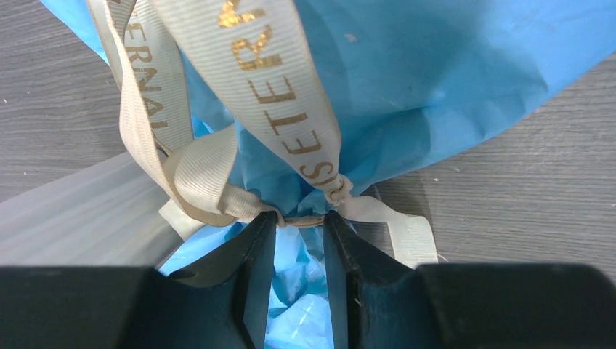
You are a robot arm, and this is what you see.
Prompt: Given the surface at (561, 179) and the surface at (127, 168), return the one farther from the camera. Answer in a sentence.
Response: Out of the surface at (561, 179) and the surface at (127, 168), the one further from the camera is the surface at (127, 168).

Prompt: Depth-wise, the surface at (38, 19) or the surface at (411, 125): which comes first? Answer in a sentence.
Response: For the surface at (38, 19) versus the surface at (411, 125), closer to the camera is the surface at (411, 125).

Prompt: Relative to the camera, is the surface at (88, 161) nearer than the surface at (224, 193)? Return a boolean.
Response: False

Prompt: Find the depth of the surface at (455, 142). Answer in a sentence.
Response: The z-distance from the camera to the surface at (455, 142) is 11.6 centimeters.

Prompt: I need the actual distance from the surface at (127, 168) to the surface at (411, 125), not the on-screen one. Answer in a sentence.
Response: Going straight from the surface at (127, 168) to the surface at (411, 125) covers 17.8 centimeters.

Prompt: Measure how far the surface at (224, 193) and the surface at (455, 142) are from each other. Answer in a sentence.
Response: As the crow flies, the surface at (224, 193) to the surface at (455, 142) is 9.1 centimeters.

